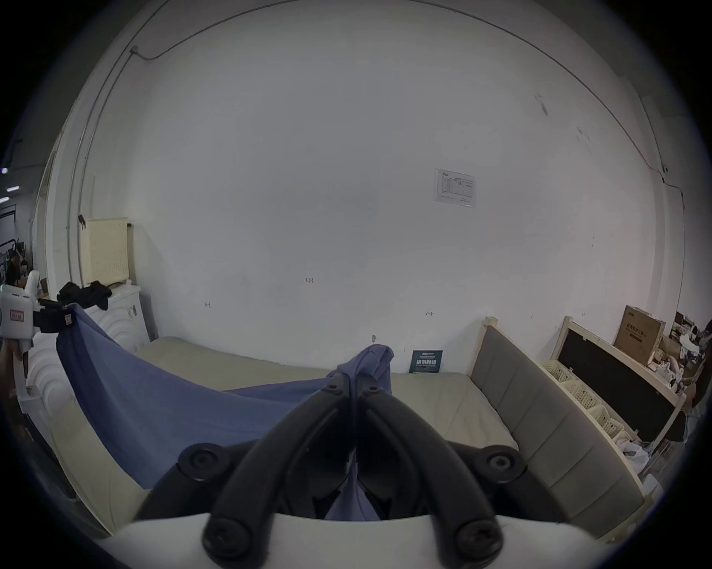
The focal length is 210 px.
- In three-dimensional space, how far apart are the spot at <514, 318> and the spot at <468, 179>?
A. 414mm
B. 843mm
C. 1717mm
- B. 843mm
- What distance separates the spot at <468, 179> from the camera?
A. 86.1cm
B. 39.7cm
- A. 86.1cm
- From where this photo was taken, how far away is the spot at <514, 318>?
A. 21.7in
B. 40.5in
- B. 40.5in
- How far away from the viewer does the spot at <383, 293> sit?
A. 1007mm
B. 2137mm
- A. 1007mm
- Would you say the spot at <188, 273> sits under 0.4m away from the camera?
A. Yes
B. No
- B. No
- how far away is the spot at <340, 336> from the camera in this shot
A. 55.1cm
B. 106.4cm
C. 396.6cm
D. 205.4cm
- B. 106.4cm
